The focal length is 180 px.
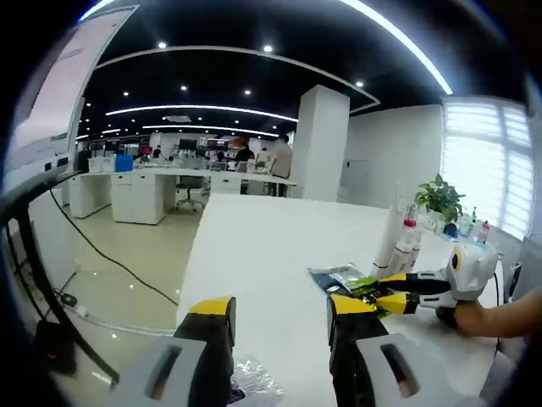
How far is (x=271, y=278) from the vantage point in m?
0.187

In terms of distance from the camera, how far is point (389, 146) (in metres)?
2.366

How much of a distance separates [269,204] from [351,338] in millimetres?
520

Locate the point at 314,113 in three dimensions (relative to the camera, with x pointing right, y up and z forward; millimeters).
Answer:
(545, 1522, 2362)

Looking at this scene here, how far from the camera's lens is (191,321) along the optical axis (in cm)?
7.0

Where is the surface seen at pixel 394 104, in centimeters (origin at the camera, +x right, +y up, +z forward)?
(201.7, 190.7, 220.0)

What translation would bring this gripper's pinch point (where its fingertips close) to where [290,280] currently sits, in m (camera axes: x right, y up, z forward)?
(0.017, -0.024, 0.068)

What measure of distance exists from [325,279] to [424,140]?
109.40 inches

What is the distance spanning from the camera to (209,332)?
0.208 feet

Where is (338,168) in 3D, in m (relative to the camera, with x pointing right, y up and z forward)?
(0.932, 0.714, 2.623)

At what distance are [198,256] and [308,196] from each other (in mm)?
2541

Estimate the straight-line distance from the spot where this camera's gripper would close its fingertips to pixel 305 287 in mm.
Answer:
74

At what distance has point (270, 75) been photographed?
250.1 cm

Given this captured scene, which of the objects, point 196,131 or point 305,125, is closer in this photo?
point 305,125

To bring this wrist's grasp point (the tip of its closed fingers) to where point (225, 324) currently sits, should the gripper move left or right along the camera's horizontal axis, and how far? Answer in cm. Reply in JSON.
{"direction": "left", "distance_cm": 2.3}

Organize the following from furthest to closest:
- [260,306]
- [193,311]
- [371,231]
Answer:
1. [371,231]
2. [260,306]
3. [193,311]

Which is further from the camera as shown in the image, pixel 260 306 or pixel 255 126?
pixel 255 126

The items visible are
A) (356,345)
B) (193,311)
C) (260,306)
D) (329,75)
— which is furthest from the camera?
(329,75)

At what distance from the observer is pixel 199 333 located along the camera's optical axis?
0.202 feet

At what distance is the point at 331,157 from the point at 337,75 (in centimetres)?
141.2

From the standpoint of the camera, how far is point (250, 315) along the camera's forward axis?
0.129 m

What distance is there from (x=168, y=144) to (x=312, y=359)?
5618mm

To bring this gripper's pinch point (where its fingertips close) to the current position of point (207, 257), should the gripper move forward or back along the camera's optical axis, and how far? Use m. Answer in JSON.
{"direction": "forward", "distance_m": 0.073}

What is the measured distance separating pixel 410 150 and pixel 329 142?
4.223 ft

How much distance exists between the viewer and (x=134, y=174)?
1.641 meters

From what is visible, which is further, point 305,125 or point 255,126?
point 255,126

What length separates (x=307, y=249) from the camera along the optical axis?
28.4cm
